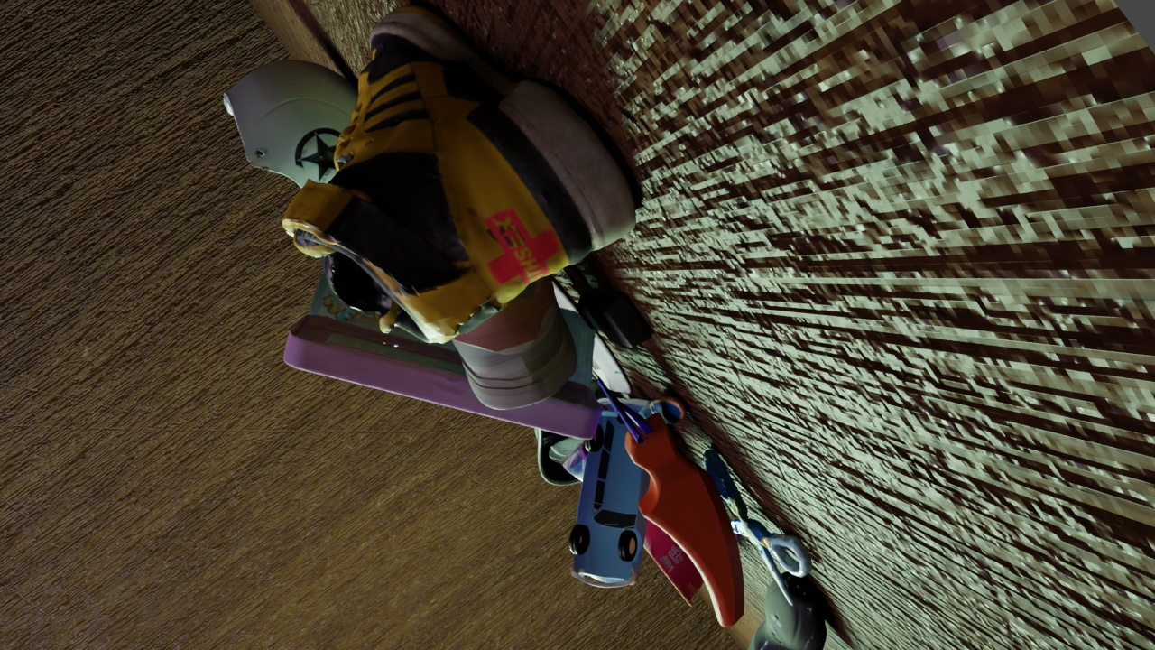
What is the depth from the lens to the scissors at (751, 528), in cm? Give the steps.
Edge pixels: (705, 450), (801, 577)
Actual size across the line of sight ≈ 11.0 cm
Size in the image = √((801 - 705)² + (577 - 450)²) = 159 px
Focal length ≈ 830 px
Depth = focal length × actual size / size in the image = 830 × 11.0 / 159 = 57.4 cm
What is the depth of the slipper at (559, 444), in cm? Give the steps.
Edge pixels: (598, 378), (548, 483)
Actual size across the line of sight ≈ 13.3 cm
Size in the image = √((598 - 548)² + (483 - 378)²) = 116 px
Depth = focal length × actual size / size in the image = 830 × 13.3 / 116 = 95.2 cm
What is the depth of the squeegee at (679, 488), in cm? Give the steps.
Edge pixels: (598, 381), (743, 589)
Actual size across the line of sight ≈ 17.5 cm
Size in the image = √((743 - 598)² + (589 - 381)²) = 254 px
Depth = focal length × actual size / size in the image = 830 × 17.5 / 254 = 57.2 cm
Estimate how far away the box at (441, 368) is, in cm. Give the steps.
Edge pixels: (288, 332), (599, 408)
Actual size across the line of sight ≈ 23.0 cm
Size in the image = √((599 - 288)² + (408 - 332)²) = 320 px
Depth = focal length × actual size / size in the image = 830 × 23.0 / 320 = 59.7 cm
